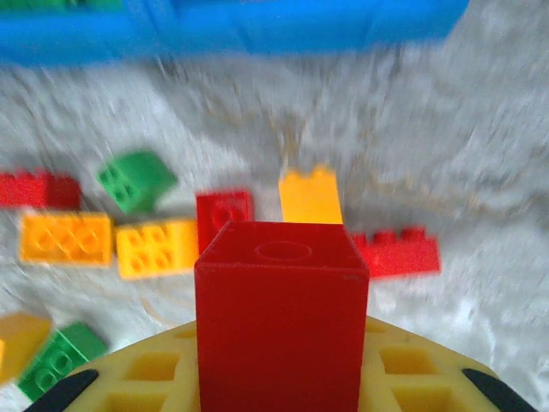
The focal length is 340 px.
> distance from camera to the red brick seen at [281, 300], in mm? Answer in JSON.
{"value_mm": 59}
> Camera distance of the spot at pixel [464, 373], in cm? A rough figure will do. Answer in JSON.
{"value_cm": 6}
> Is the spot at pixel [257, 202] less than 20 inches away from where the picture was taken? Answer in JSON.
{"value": true}
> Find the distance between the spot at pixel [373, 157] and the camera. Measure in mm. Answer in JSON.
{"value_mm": 210}
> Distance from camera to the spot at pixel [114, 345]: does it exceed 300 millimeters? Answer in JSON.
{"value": false}
